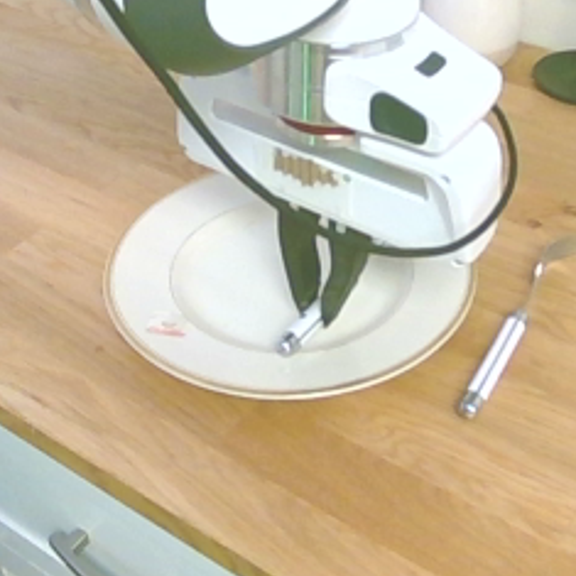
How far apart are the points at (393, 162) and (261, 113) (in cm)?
8.7
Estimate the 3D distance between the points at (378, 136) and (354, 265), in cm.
13.1
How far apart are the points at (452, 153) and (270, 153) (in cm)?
11.7
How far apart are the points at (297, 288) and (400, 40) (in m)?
0.196
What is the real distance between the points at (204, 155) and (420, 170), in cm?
15.3
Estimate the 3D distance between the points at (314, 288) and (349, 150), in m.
0.125
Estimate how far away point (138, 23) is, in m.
0.370
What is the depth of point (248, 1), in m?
0.375
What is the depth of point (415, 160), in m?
0.477
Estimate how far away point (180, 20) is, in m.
0.368
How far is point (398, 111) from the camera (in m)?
0.459
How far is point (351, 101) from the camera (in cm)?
46.7
